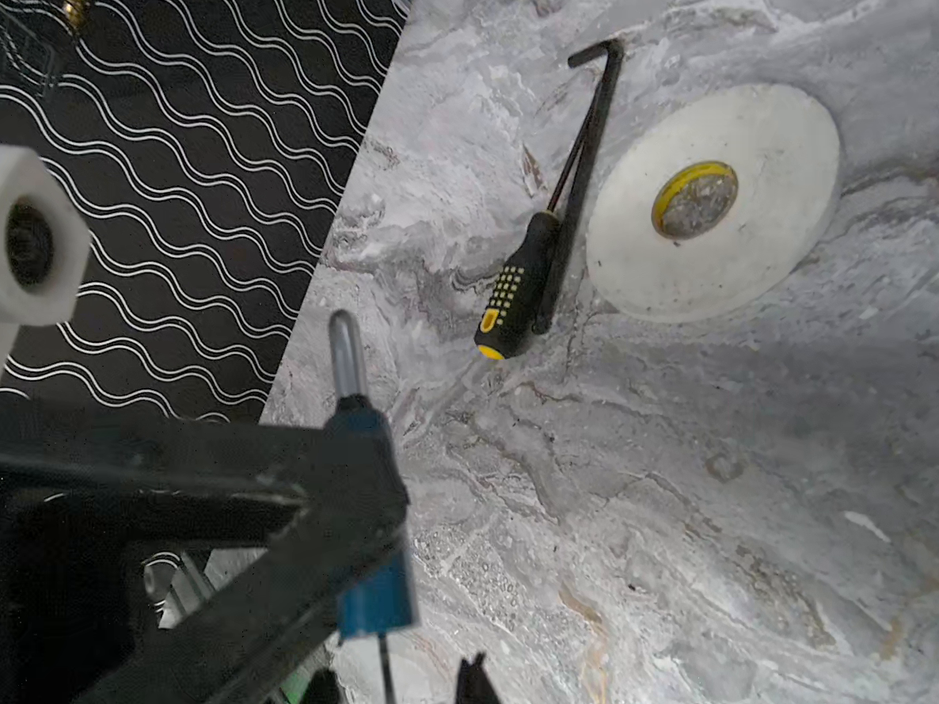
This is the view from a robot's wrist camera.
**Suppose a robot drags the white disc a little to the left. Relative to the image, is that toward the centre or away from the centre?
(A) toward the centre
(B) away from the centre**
A

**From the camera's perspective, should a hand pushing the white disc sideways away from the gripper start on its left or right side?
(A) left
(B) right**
A

